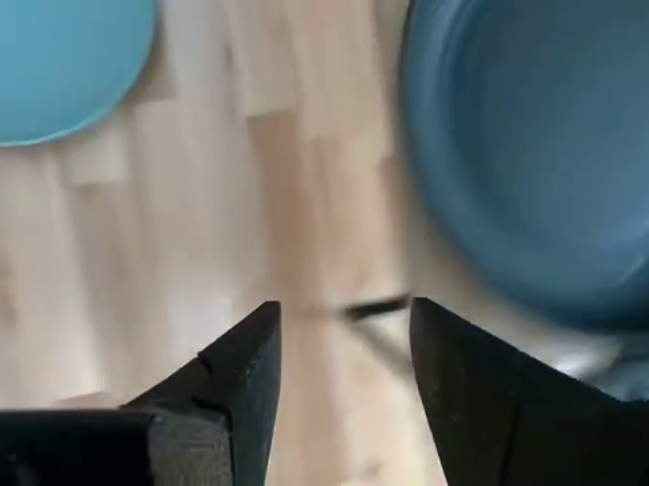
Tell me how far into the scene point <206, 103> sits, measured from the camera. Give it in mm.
Approximately 305 mm.
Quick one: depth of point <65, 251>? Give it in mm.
Roughly 289 mm from the viewpoint.
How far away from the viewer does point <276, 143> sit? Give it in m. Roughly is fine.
Its depth is about 0.32 m.
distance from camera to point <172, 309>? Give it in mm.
The depth is 306 mm.
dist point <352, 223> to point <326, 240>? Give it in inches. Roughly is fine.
About 1 in, straight-line.
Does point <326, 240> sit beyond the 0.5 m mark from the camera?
Nope
